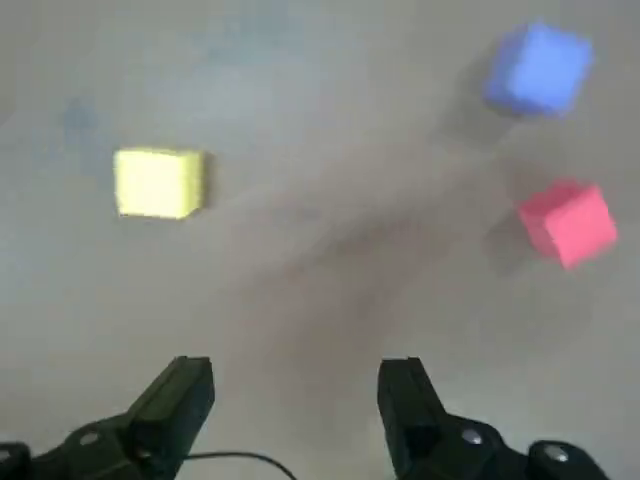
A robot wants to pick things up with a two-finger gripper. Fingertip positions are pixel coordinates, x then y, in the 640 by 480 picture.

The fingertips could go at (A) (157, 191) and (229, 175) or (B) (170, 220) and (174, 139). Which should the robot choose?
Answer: B

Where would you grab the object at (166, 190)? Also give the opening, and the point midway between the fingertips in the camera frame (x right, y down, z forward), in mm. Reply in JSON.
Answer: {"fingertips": [[160, 137], [167, 220]], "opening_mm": 85, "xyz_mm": [-165, -66, 400]}

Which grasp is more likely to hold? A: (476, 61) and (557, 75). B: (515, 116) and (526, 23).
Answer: B

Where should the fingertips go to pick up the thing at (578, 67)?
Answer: [[532, 23], [532, 120]]

